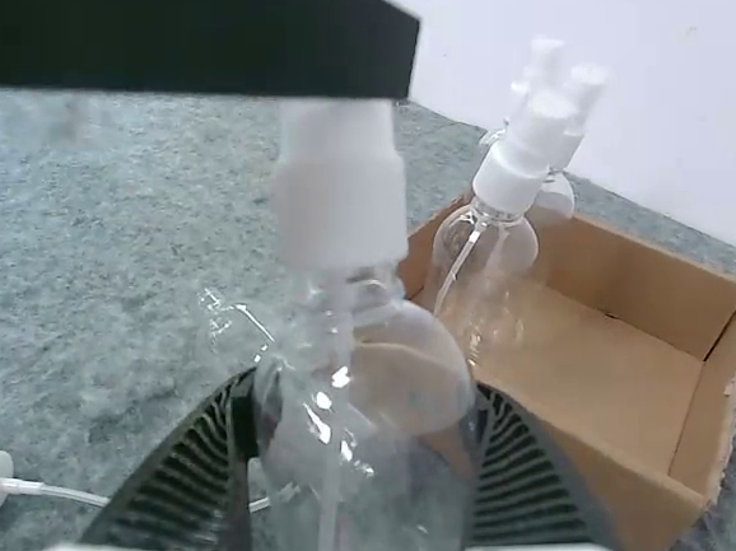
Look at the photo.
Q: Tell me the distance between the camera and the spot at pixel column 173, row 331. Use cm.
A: 27.5
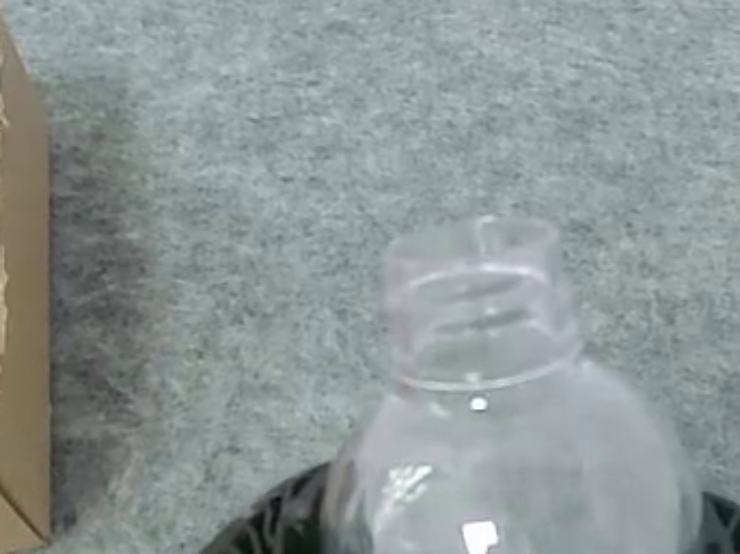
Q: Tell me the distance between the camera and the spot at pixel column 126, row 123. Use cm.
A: 35.4
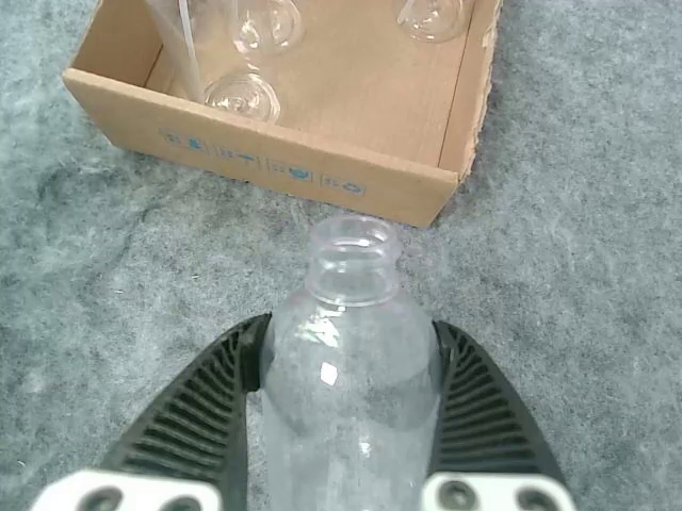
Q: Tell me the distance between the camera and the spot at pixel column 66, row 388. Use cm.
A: 19.8
